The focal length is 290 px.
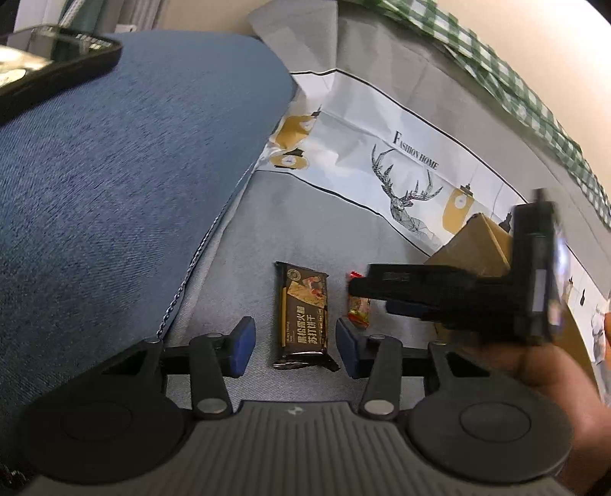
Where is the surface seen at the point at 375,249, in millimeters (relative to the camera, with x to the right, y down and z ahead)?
(107, -8, 377)

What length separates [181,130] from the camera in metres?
0.121

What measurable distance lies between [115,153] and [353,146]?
0.499 metres

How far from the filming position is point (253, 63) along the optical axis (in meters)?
0.260

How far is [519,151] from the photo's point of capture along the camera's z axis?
0.504m

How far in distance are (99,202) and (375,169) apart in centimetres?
53.4

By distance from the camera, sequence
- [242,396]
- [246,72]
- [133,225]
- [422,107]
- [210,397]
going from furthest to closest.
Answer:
[422,107]
[246,72]
[242,396]
[133,225]
[210,397]

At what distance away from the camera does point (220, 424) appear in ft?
0.181

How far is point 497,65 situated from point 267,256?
0.656 metres

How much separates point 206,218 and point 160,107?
0.088m

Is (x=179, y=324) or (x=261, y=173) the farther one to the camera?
(x=261, y=173)

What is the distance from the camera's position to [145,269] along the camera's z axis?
0.329 ft

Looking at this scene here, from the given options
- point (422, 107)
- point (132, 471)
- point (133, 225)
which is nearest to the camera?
point (132, 471)

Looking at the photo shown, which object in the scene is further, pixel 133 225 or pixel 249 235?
pixel 249 235

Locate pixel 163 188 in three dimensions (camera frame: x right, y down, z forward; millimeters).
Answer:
(-55, -28, 107)

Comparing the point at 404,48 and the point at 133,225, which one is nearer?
the point at 133,225

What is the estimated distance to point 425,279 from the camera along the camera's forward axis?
0.569ft

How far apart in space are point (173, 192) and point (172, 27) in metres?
0.831

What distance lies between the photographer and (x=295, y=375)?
0.707ft

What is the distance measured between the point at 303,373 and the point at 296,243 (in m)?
0.151

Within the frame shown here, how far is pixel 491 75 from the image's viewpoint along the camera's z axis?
41.2 centimetres

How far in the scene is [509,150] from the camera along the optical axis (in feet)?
1.656

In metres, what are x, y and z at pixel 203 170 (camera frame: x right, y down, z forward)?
(-0.050, -0.045, 0.142)
